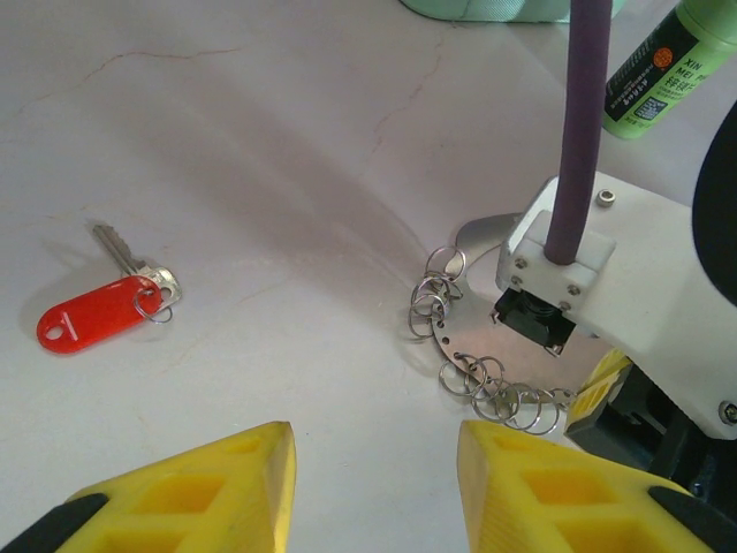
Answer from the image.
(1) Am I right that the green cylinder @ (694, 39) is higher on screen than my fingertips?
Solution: Yes.
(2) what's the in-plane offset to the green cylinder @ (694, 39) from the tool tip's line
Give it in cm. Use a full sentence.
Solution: The in-plane displacement between the gripper axis and the green cylinder @ (694, 39) amounts to 20.8 cm right and 8.4 cm up.
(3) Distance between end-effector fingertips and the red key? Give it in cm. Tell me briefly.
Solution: Distance from the fingertips to the red key: 14.9 cm.
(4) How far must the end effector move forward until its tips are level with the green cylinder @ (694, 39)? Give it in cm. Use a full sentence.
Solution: Depth-wise, along the approach, the green cylinder @ (694, 39) lies in front of the fingers by 26.1 cm.
